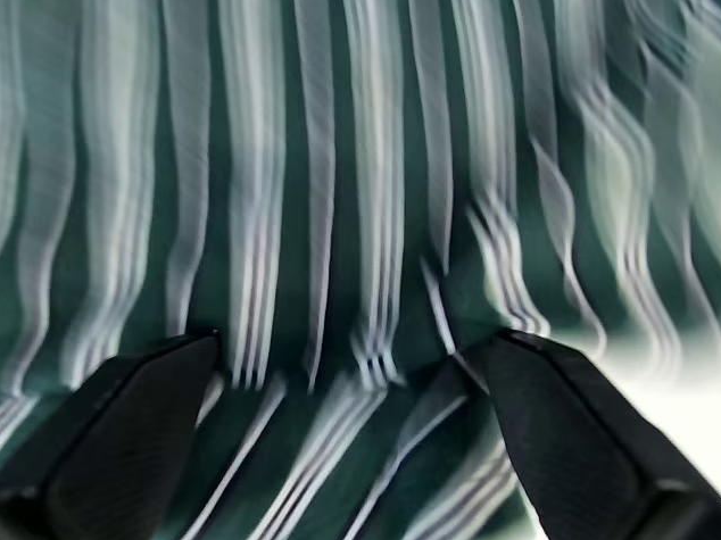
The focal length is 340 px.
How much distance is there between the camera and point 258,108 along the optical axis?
9.6 centimetres

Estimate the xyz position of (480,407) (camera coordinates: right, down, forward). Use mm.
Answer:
(32, 37, 91)

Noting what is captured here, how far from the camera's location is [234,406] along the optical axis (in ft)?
0.297

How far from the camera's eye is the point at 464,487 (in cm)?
8.7

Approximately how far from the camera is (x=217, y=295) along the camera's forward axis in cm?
9.2

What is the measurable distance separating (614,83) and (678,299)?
6.7 centimetres

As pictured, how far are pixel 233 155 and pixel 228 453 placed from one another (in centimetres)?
7.9

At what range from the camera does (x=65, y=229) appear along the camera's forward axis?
8.7cm

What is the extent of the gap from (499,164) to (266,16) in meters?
0.076

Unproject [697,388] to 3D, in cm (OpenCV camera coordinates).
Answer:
(9.6, 3.4, 9.6)

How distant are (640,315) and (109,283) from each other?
143 mm

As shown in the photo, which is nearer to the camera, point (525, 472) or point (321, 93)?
point (525, 472)

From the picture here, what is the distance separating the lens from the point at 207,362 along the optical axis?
8.5cm

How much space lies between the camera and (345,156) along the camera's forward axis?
9.7 centimetres

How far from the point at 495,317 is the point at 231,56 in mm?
98

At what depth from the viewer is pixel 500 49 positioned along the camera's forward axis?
0.109 m

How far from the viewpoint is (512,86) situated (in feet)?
0.356

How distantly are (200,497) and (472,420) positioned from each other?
0.240ft

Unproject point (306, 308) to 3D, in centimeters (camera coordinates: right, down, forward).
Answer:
(-1.5, 1.1, 9.4)
